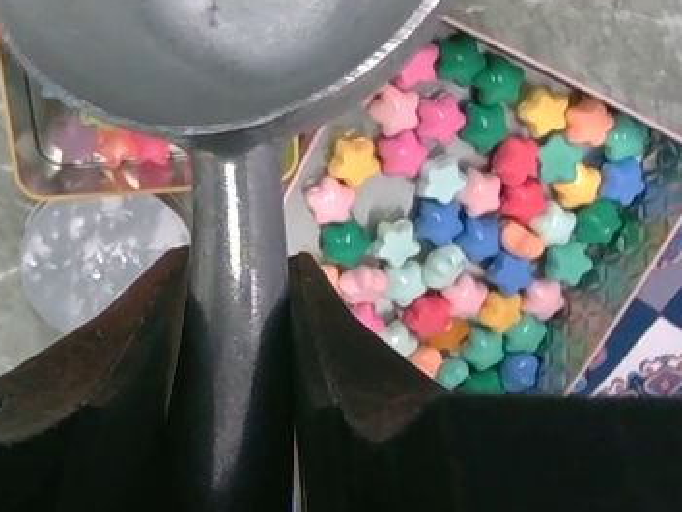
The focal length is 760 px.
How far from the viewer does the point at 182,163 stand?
0.336 meters

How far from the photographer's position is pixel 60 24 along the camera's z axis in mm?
123

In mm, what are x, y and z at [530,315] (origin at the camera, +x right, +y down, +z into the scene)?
(95, 30, 404)

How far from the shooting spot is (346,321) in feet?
0.346

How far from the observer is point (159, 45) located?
132 mm

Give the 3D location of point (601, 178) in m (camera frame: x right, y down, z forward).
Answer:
(0.125, -0.038, 0.379)

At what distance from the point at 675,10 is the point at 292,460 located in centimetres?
33.4

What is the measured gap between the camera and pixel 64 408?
0.242 ft

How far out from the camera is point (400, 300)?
382 mm

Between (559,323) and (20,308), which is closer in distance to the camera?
(20,308)

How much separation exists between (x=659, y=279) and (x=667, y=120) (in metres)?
0.088

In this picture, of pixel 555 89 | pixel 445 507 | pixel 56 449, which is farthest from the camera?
pixel 555 89

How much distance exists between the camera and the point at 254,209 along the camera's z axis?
4.75 inches

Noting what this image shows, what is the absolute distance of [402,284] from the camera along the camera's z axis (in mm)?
378

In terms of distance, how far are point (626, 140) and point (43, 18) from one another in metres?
0.310

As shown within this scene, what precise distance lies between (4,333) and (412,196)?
0.697 feet

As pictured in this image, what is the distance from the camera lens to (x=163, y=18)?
0.134 m

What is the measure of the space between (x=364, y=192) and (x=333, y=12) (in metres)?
0.235

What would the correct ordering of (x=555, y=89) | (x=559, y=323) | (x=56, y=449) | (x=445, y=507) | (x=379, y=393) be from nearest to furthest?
(x=445, y=507) < (x=56, y=449) < (x=379, y=393) < (x=555, y=89) < (x=559, y=323)

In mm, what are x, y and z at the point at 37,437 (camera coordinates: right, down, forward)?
(-23, 14, 57)

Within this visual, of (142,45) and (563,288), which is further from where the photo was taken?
(563,288)

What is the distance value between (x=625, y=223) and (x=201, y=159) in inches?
12.31

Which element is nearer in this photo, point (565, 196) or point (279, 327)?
point (279, 327)
